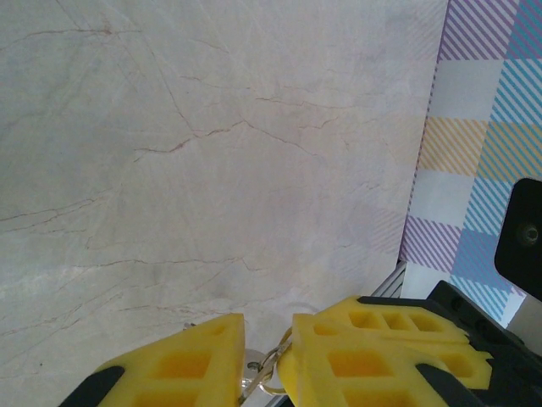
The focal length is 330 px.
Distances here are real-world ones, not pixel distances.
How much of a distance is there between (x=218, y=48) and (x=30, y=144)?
0.310ft

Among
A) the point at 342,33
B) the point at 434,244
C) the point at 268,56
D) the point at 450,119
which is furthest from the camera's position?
the point at 434,244

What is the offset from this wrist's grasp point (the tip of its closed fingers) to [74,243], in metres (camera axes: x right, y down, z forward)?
(-0.076, -0.020, 0.036)

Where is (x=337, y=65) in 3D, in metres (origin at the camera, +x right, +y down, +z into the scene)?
(0.055, -0.107, 0.255)

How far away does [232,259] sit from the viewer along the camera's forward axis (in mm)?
209

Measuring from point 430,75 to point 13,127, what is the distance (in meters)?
0.497

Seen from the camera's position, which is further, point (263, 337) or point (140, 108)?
point (263, 337)

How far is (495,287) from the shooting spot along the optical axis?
1.782 ft

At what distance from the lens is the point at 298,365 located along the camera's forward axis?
80mm

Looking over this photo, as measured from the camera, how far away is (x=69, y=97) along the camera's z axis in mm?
115

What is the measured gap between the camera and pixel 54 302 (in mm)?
128

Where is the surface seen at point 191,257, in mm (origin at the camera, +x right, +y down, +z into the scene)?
(-40, 29, 181)

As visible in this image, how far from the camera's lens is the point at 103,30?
0.119 metres

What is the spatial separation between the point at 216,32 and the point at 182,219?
0.092 metres

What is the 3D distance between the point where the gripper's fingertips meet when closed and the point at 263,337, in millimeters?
185

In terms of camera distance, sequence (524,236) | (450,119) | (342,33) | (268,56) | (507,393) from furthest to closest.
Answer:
(450,119)
(342,33)
(268,56)
(524,236)
(507,393)

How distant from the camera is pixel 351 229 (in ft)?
1.176

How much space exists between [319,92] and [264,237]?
11.3cm

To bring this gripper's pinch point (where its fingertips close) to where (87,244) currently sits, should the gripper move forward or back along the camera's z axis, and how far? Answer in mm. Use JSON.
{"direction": "forward", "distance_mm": 40}

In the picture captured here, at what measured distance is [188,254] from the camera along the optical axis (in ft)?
0.585

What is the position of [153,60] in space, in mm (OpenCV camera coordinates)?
(-47, -60, 137)

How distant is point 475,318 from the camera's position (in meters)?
0.137

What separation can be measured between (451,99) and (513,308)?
1.154 feet

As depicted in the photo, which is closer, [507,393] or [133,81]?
[507,393]

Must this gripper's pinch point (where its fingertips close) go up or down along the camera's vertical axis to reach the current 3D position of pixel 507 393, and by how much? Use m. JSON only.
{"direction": "down", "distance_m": 0.019}

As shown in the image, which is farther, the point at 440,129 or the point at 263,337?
the point at 440,129

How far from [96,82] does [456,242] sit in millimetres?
602
